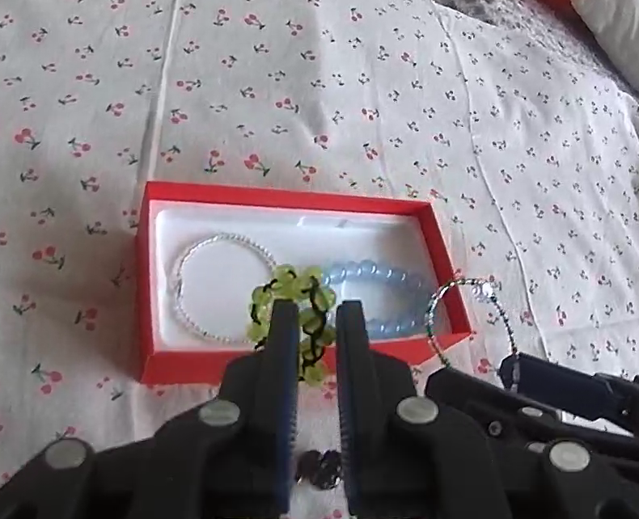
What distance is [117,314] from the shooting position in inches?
10.07

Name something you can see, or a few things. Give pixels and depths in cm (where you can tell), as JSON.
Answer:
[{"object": "chunky blue-bead bracelet", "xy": [385, 302]}, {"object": "green-bead bracelet", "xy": [292, 290]}, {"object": "thin clear-bead bracelet", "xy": [215, 282]}, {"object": "red box", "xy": [167, 282], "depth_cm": 24.1}]

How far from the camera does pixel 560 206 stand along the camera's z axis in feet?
1.538

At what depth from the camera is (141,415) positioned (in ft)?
0.772

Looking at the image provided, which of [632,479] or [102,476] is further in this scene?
[632,479]

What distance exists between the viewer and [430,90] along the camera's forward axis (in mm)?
453

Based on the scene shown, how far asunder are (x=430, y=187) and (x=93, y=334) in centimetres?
28.4

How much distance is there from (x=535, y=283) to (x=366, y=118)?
7.94 inches

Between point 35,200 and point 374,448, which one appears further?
point 35,200

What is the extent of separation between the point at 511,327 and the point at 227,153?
0.245 metres

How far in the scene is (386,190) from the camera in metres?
0.369

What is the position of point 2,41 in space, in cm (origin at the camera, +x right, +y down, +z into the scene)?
(-24.2, -15.6, 29.4)

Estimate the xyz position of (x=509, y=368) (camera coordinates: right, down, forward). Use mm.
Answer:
(87, 52, 216)

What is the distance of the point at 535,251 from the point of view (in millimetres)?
415

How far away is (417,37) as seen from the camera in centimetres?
46.5

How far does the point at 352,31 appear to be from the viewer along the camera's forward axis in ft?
1.400

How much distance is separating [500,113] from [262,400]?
19.11 inches

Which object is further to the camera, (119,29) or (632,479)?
(119,29)
